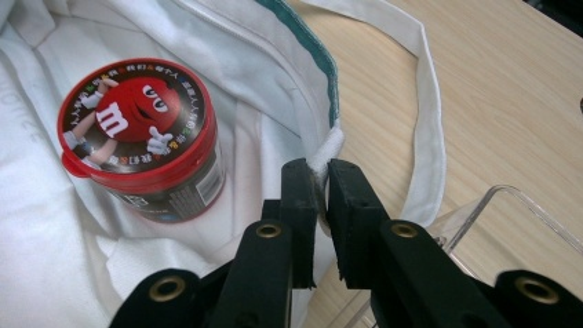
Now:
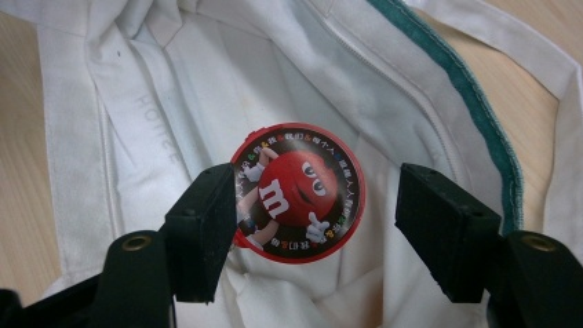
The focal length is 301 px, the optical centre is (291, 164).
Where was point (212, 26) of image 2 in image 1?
[89, 26]
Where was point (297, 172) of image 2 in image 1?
[137, 95]
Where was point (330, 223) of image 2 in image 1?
[173, 135]
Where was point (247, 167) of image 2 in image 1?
[84, 97]
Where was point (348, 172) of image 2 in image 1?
[192, 91]
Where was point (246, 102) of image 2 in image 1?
hidden
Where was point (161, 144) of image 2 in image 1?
[21, 124]
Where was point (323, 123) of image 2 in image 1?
hidden
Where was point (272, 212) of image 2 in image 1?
[109, 132]
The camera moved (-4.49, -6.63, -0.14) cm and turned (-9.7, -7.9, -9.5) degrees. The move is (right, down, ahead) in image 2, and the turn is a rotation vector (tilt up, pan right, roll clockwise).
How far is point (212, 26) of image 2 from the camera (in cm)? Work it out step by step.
Same point in image 1: (89, 26)
Lens distortion: small
Without the rotation = (89, 26) rotated by (9.7, 7.9, 9.5) degrees = (157, -58)
Parallax in y = -58 - 26 = -84 px
Pixels from centre = -58 - 164 = -222 px
Depth = (focal length * move down - pixels from centre * move ahead) / parallax = (301 * (-6.63) - (-222) * (-0.14)) / (-84) = (-1995.63 - 31.08) / (-84) = -2026.71 / (-84) = 24.1 cm
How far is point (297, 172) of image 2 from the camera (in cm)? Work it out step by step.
Same point in image 1: (137, 95)
Lens distortion: small
Without the rotation = (137, 95) rotated by (9.7, 7.9, 9.5) degrees = (196, 23)
Parallax in y = 23 - 172 = -149 px
Pixels from centre = 23 - 164 = -141 px
Depth = (focal length * move down - pixels from centre * move ahead) / parallax = (301 * (-6.63) - (-141) * (-0.14)) / (-149) = (-1995.63 - 19.74) / (-149) = -2015.37 / (-149) = 13.5 cm
